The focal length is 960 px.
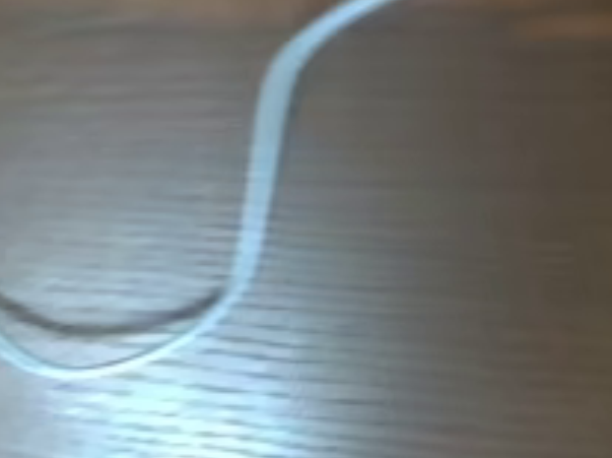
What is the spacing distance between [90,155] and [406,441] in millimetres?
121

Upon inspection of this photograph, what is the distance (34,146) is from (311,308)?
0.091 m

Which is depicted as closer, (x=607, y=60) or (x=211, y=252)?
(x=607, y=60)

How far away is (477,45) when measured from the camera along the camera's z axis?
250 millimetres

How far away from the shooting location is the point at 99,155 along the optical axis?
0.871 ft

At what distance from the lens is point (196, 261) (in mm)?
272

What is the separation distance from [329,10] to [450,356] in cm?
9.8

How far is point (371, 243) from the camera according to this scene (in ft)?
0.875

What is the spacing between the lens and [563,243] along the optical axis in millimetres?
263

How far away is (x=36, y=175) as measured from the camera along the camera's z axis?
26.9 cm

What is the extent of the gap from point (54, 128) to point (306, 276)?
8.1 cm

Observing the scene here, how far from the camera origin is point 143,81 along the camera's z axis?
10.18 inches

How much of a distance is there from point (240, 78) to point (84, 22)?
4.5cm

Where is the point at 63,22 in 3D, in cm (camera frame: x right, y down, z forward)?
(-6.6, -5.6, 25.6)

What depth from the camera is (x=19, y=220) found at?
10.77 inches

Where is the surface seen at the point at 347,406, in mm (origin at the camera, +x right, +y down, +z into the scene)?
(11, 51, 281)

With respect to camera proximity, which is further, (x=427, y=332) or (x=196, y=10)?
(x=427, y=332)

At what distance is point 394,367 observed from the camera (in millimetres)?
277

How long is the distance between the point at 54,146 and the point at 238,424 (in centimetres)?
9.8

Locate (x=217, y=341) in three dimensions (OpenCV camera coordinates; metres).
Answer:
(-0.026, 0.033, 0.279)
